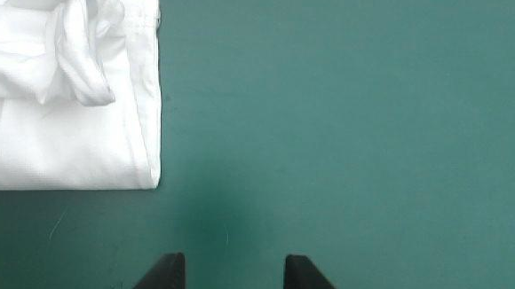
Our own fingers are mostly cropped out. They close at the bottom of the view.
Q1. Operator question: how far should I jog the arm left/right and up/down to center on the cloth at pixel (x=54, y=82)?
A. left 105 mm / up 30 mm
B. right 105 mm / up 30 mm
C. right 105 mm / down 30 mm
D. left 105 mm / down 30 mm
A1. A

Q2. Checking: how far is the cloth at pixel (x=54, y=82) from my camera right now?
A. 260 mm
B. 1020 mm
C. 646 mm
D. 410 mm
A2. A

